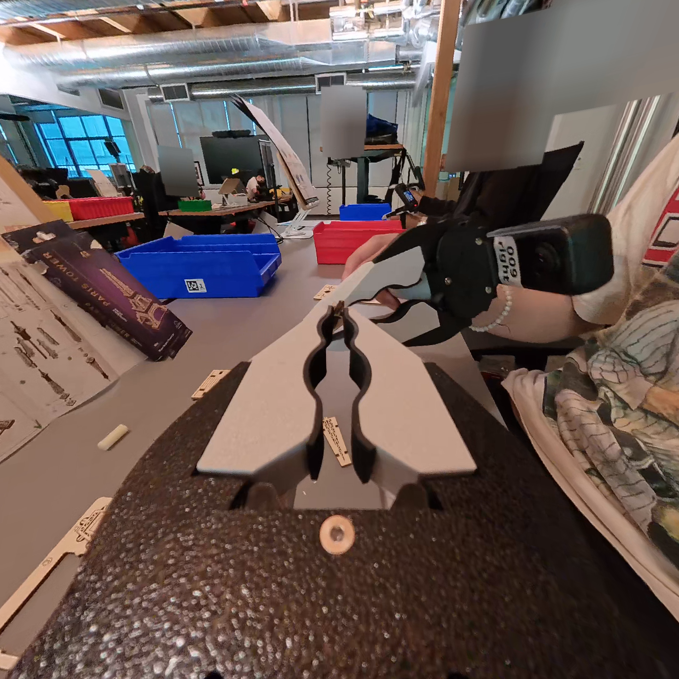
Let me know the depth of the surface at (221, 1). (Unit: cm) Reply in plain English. 352.3 cm.
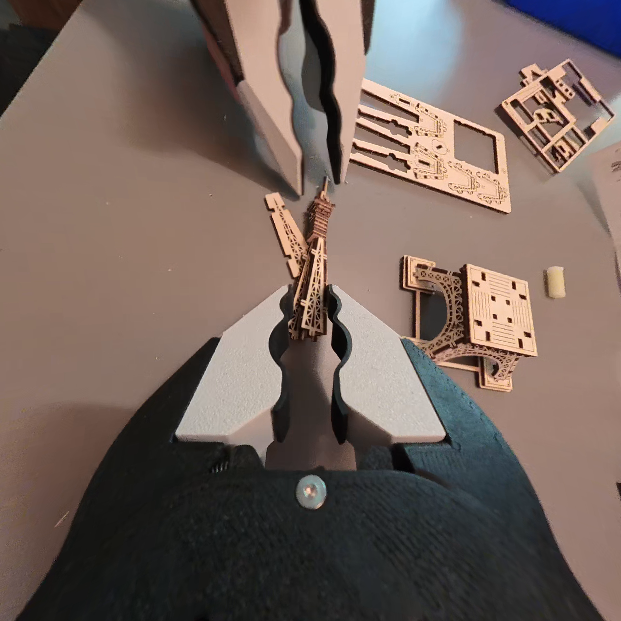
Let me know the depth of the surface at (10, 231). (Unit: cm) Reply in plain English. 13.1 cm.
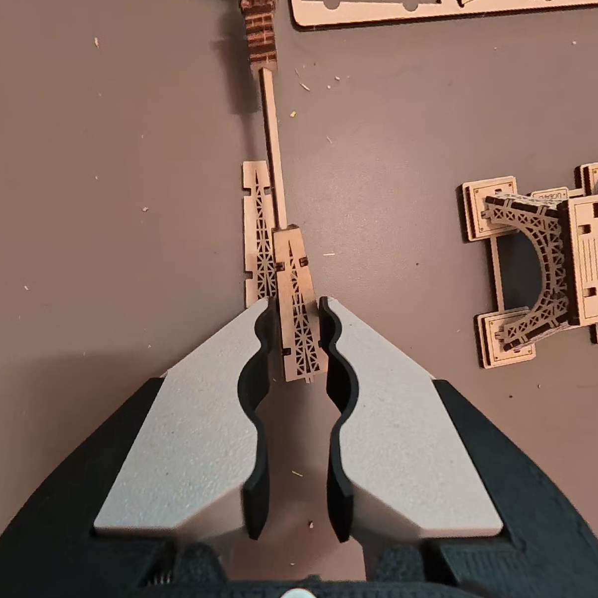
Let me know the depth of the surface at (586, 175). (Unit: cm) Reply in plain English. 18.9 cm.
